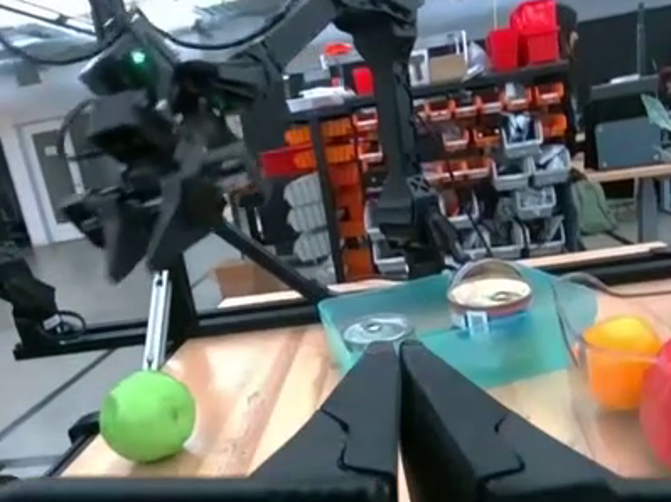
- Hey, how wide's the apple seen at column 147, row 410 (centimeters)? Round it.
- 8 cm
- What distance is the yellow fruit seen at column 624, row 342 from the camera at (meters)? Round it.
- 0.41 m
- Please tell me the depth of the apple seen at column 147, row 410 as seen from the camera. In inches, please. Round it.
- 18 in
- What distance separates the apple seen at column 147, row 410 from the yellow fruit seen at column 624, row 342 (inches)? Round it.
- 15 in
